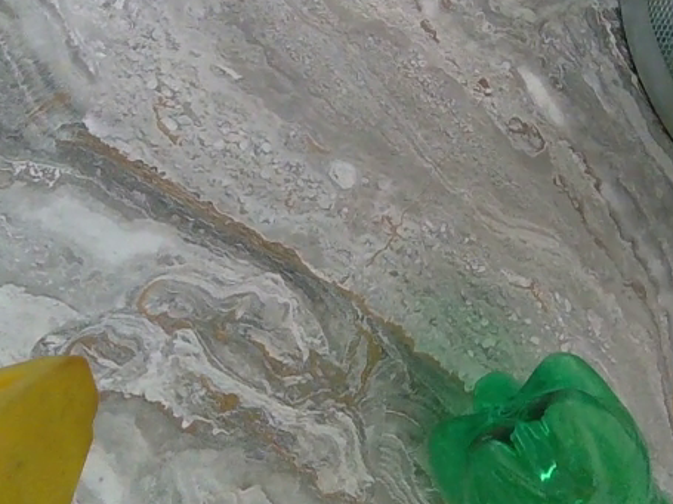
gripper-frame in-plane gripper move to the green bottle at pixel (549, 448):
4.6 cm right, then 6.6 cm down
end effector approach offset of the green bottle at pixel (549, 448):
4.1 cm
